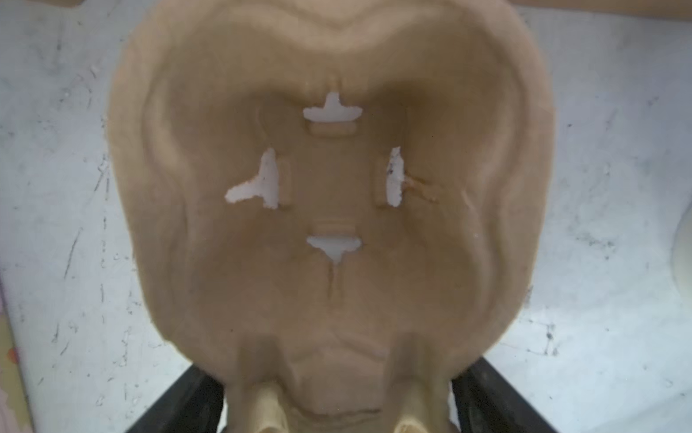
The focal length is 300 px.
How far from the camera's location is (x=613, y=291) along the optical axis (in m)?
0.131

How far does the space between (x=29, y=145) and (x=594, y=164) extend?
0.752ft

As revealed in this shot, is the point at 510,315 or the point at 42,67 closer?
the point at 510,315

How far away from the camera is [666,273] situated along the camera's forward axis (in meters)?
0.131

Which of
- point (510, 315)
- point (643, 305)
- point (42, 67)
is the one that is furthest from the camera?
point (643, 305)

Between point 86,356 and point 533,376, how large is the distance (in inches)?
7.58

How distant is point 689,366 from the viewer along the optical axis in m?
0.138

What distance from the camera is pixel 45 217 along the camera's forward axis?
4.68 inches

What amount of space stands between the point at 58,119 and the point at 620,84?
225mm

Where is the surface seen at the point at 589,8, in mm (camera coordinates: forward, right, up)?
(112, 93, 75)

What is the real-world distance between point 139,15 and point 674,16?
20.7 centimetres

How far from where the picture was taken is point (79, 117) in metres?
0.113

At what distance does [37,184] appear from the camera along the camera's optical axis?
0.117m

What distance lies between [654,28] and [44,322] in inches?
10.75

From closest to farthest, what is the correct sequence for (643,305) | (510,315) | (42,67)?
(510,315), (42,67), (643,305)

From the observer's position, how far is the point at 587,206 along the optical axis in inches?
4.94

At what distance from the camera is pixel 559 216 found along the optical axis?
126mm

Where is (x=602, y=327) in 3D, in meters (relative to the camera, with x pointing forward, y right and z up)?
(0.134, 0.108, -0.044)

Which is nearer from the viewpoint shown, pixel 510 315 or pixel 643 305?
pixel 510 315

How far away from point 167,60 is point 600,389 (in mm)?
192

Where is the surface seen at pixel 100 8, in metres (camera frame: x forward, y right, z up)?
(0.107, -0.095, 0.075)

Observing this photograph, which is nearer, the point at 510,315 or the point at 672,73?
the point at 510,315

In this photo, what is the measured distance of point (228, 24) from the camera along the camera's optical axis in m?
0.053
